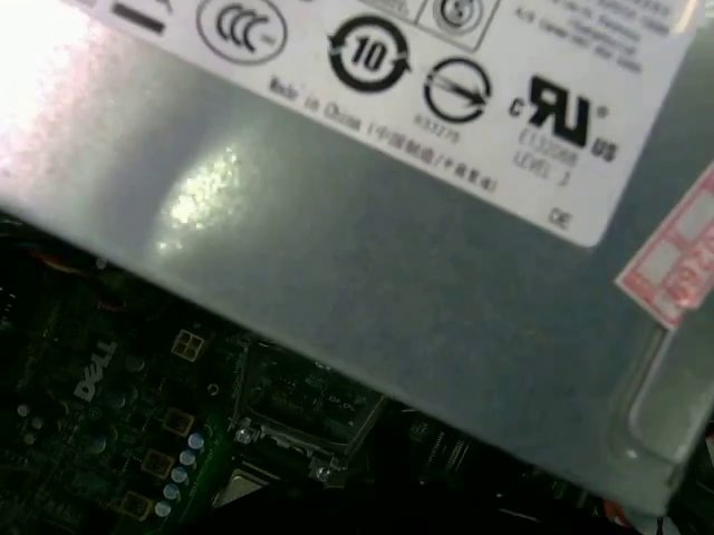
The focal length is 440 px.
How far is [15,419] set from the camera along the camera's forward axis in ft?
0.583

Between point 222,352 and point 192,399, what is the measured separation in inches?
0.90

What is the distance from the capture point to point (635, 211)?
0.039m

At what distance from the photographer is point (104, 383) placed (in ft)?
0.587

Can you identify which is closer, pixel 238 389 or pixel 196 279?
pixel 196 279

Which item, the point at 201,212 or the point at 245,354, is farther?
the point at 245,354

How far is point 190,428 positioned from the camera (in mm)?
174

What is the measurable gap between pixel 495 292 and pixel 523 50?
21mm

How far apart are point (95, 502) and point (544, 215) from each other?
212 mm

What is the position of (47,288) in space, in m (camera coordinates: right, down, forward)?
(-0.126, 0.006, 0.178)

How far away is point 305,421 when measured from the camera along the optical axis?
0.180 metres

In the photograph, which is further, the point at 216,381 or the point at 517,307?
the point at 216,381

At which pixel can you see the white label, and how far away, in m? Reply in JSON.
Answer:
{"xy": [407, 117], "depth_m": 0.038}

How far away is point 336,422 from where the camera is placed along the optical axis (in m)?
0.181

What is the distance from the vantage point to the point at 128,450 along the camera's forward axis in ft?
0.587

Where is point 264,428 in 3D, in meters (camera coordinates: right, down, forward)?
(-0.038, 0.063, 0.179)

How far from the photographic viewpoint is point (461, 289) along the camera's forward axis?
38 millimetres

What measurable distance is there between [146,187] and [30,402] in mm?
188
